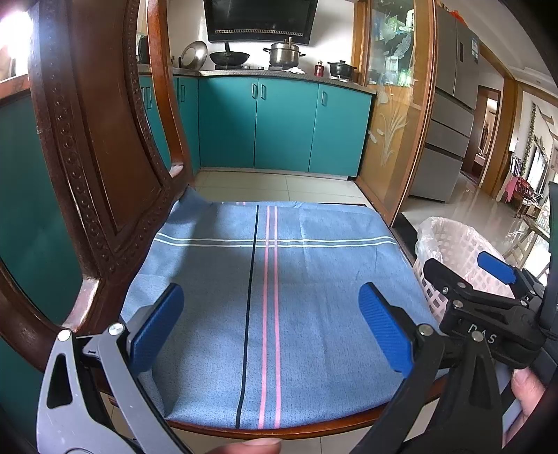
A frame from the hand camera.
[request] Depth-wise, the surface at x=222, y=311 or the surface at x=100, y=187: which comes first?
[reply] surface at x=100, y=187
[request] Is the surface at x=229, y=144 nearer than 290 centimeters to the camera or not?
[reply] yes
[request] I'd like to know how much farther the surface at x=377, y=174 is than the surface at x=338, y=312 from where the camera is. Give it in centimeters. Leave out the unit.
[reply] 109.8
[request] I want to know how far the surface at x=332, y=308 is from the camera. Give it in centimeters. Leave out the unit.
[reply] 25.2
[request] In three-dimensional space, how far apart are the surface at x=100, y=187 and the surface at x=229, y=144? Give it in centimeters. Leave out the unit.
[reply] 144.9
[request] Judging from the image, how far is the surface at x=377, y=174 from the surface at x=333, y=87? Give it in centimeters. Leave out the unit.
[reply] 69.1
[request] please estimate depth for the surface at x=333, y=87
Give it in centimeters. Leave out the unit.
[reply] 124.2
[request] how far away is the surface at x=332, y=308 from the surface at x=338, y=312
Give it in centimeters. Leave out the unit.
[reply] 0.9
